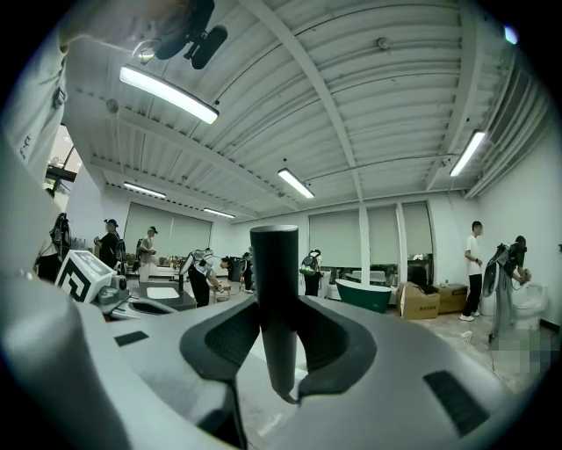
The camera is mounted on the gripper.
### What's the front-to-back distance from the spot at pixel 289,141 to the spot at pixel 308,167, relative to the camera? (in cm) Just the number.
58

### How far is the spot at pixel 313,140 from me, looking through this camera? (in cm) Just the number.
168

### Out of the spot at pixel 394,257 and the spot at pixel 209,139, which is closer in?
spot at pixel 209,139

### Of the spot at pixel 353,148 and the spot at pixel 160,242, which lies nearer to the camera?
spot at pixel 353,148

### dist the spot at pixel 209,139 to the spot at pixel 313,140? (in cm) Just the number.
155

